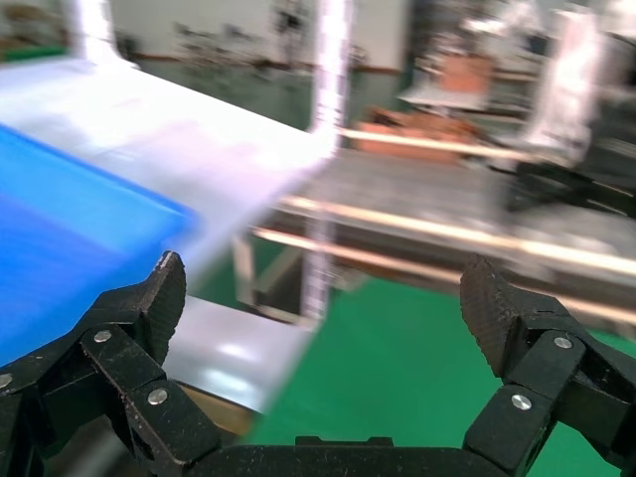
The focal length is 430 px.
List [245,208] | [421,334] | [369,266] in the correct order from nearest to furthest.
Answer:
1. [245,208]
2. [421,334]
3. [369,266]

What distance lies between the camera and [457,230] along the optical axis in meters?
1.063

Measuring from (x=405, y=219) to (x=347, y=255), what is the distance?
0.175 m

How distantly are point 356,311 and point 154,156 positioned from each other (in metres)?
0.433

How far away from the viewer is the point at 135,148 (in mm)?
648

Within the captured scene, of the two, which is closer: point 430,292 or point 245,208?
point 245,208

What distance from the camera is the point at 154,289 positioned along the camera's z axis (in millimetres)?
127

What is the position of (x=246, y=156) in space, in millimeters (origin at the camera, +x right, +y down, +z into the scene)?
(-107, -123, 646)

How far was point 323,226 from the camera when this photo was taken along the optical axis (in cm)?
115.8

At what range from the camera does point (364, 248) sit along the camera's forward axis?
1.120 metres

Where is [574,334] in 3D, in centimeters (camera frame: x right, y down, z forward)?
(6.6, 2.5, 11.2)

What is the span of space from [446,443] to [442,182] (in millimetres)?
972

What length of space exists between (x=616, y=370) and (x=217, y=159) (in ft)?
1.937

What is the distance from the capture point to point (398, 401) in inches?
24.27

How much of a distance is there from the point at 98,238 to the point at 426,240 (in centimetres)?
86.4

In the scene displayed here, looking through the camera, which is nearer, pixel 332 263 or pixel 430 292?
pixel 430 292

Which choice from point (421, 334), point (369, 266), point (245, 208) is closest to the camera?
point (245, 208)

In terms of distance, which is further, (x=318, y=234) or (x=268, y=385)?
(x=318, y=234)

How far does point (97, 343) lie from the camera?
10.3 centimetres

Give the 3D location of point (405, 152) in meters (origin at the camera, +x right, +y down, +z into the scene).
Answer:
(0.348, -0.342, 1.741)

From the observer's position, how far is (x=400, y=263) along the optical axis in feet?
3.547

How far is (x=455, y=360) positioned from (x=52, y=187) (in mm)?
610

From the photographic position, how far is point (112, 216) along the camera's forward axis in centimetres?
37.3
